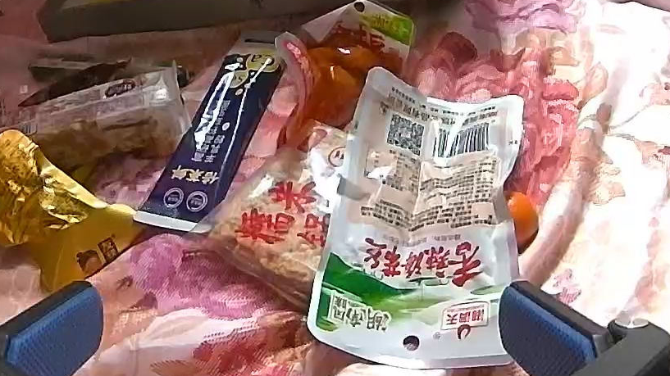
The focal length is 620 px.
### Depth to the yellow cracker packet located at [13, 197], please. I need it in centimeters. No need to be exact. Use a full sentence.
The estimated depth of the yellow cracker packet located at [13, 197] from the camera is 32cm.

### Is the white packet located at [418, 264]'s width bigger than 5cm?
Yes

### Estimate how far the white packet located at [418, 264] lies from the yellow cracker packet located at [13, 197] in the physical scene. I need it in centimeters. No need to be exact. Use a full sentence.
Measured in 3D, the distance from the yellow cracker packet located at [13, 197] to the white packet located at [418, 264] is 22cm.

